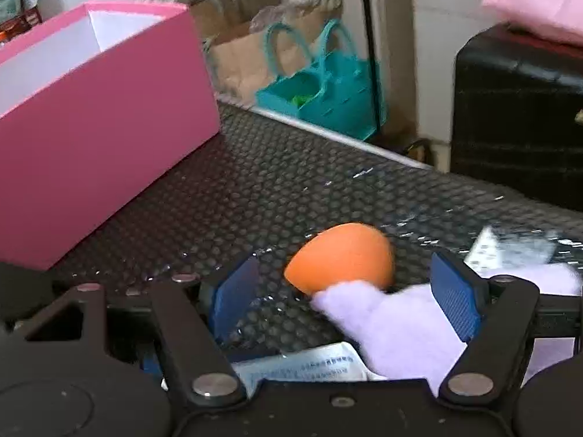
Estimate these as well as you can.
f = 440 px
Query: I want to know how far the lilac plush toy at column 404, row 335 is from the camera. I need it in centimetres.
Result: 15.3
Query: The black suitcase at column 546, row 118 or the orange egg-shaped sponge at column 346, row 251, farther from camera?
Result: black suitcase
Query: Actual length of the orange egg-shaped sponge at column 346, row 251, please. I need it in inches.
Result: 1.9
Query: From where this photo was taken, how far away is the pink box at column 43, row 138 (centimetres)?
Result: 22.1
